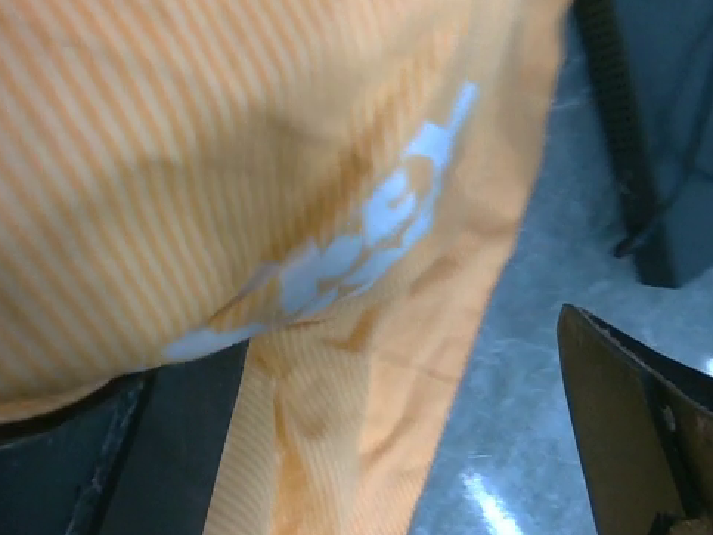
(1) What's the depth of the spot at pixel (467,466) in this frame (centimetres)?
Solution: About 26 centimetres
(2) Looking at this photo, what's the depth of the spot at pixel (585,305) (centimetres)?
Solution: About 28 centimetres
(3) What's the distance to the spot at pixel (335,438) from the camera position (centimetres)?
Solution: About 21 centimetres
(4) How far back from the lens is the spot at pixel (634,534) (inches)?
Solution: About 4 inches
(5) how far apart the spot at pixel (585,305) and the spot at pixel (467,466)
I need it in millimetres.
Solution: About 98 millimetres
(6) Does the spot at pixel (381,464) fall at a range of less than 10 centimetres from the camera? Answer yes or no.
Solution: No
